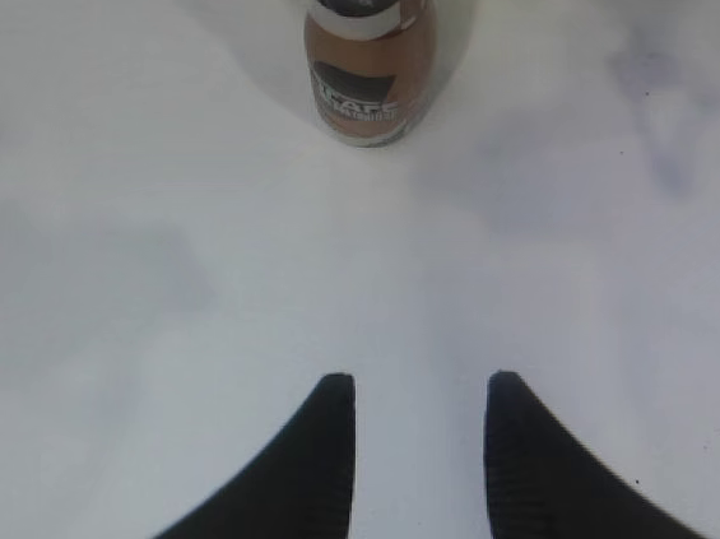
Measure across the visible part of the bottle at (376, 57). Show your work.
Real size: about 5.3 cm
Endpoints: (307, 57), (433, 57)
Size in the image = 433 - 307 = 126 px
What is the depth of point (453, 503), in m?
0.317
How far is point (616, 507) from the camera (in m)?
0.075
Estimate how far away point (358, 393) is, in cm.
32.2
